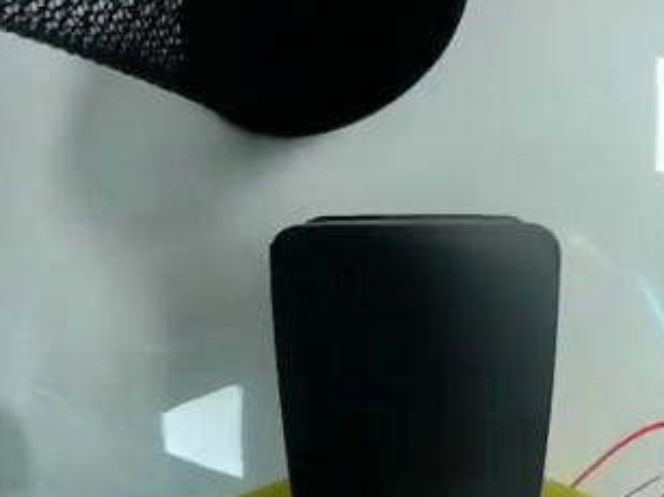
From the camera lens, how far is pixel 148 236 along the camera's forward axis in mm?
134

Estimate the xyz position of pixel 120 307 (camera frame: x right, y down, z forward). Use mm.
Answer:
(-71, 17, 140)

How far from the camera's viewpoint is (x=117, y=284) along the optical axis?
5.50 inches

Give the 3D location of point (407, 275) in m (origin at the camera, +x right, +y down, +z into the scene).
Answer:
(0.012, 0.004, 0.072)

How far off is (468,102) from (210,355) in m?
0.10

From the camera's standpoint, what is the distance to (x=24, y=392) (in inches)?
6.57

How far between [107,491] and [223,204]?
0.13 m

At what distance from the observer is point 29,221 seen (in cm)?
15.9

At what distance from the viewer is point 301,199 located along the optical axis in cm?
11.6

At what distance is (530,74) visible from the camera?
0.10 metres

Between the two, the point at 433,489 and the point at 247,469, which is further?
the point at 247,469

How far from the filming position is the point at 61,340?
15.3cm

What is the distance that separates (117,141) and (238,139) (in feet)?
0.16

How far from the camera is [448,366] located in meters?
0.07

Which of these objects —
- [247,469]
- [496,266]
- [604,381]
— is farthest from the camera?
[247,469]

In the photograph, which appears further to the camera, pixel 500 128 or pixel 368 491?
pixel 500 128

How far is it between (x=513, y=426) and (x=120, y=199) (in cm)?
13.1

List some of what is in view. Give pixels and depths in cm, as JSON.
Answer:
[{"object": "black eraser", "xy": [414, 441], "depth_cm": 7.3}]
